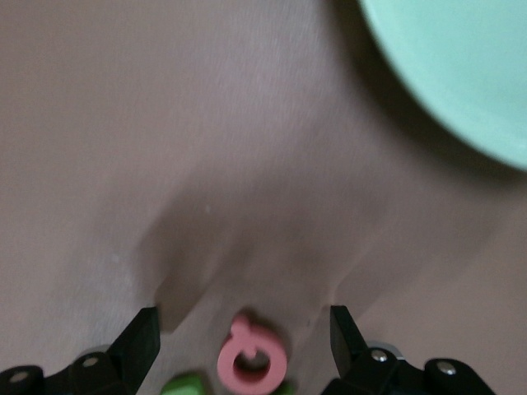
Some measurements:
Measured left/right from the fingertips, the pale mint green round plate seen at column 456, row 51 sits 0.092 m right.
